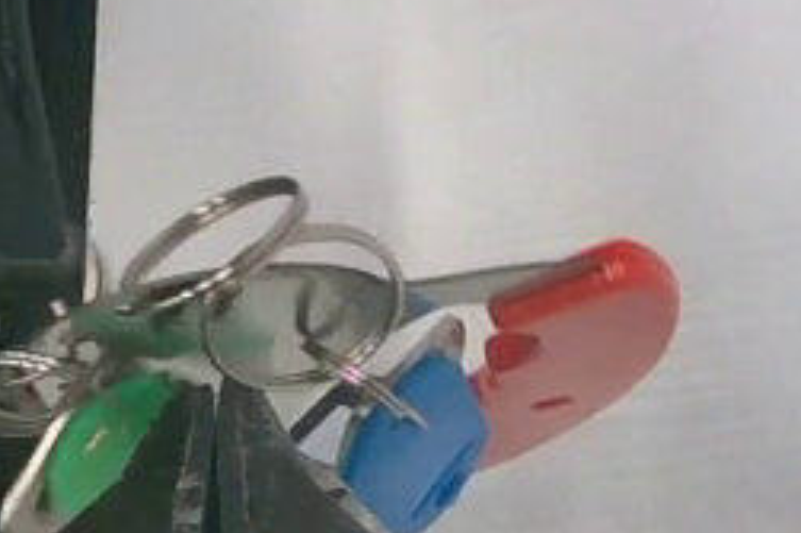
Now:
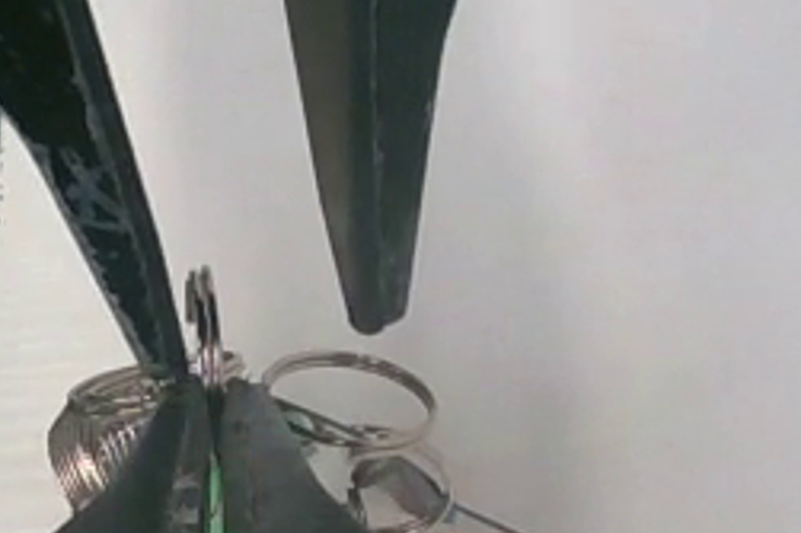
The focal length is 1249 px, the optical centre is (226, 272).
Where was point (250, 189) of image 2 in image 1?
[324, 176]
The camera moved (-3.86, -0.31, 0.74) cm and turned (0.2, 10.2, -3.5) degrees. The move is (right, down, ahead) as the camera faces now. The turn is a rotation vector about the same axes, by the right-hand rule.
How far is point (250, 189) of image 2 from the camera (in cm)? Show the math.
In image 1: (324, 176)
Lens distortion: small
With the camera's turn undone = (324, 176) rotated by (-0.2, -10.2, 3.5) degrees = (107, 180)
Shift in x = 107 − 250 = -143 px
Pixels from centre = 107 − 226 = -119 px
Depth = (focal length × move right − pixels from centre × move ahead) ÷ shift = (1249 × (-3.86) − (-119) × 0.74) ÷ (-143) = (-4821.14 − (-88.06)) ÷ (-143) = -4733.08 ÷ (-143) = 33.1 cm
